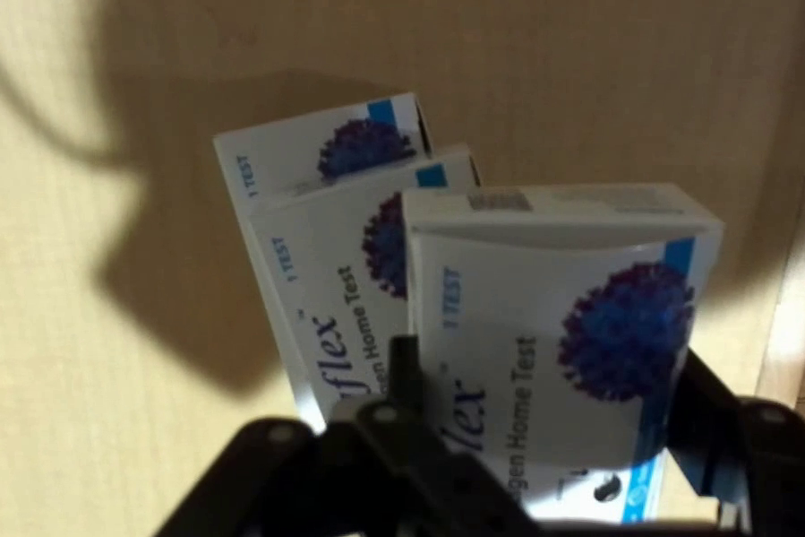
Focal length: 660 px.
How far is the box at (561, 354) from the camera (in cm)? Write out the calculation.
Physical size ≈ 5.5 cm
Edges: (421, 358), (685, 352)
Apparent size = sqrt((685 - 421)^2 + (358 - 352)^2) = 264 px
Depth = focal length * physical size / apparent size = 660 * 5.5 / 264 = 13.8 cm
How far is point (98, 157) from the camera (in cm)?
23.6
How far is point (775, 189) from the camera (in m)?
0.242
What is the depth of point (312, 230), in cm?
18.1
